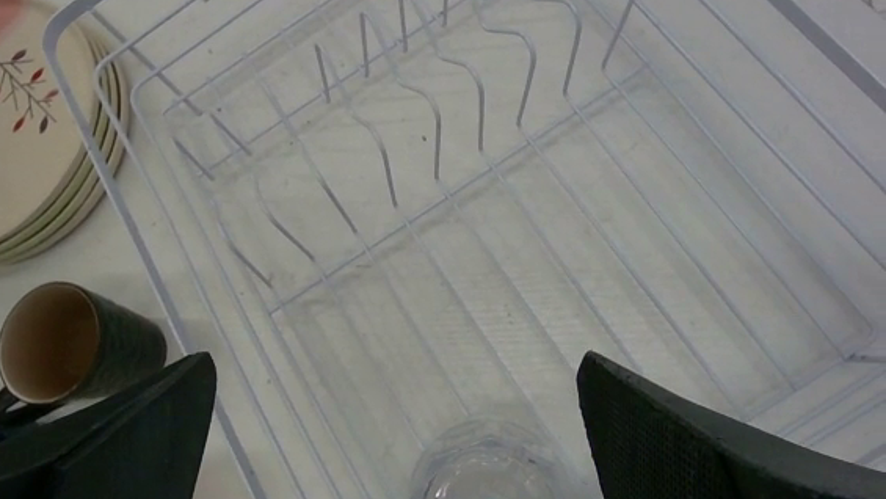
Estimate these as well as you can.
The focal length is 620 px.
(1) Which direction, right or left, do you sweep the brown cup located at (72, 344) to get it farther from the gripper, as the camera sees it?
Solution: left
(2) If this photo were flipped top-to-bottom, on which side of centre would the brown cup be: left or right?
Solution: left
